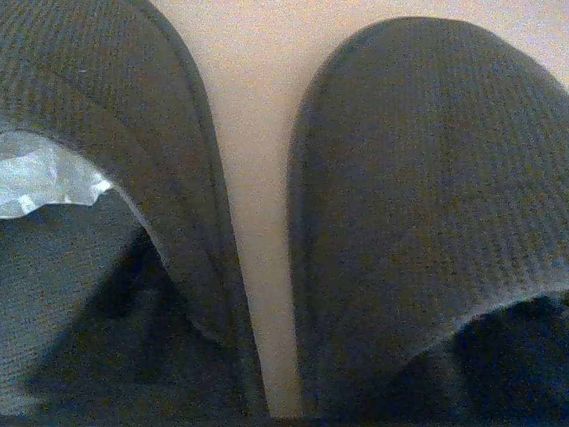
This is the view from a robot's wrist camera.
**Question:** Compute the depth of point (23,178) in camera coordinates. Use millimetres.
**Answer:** I'd say 114 millimetres.

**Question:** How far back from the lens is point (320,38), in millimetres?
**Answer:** Estimated at 161 millimetres.

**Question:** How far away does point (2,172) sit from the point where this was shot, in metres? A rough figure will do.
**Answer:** 0.11 metres, roughly.

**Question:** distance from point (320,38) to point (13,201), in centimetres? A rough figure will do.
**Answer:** My estimate is 13 centimetres.

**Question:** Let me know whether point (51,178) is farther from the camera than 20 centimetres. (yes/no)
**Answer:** No.

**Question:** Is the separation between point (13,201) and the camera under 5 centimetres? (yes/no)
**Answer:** No.

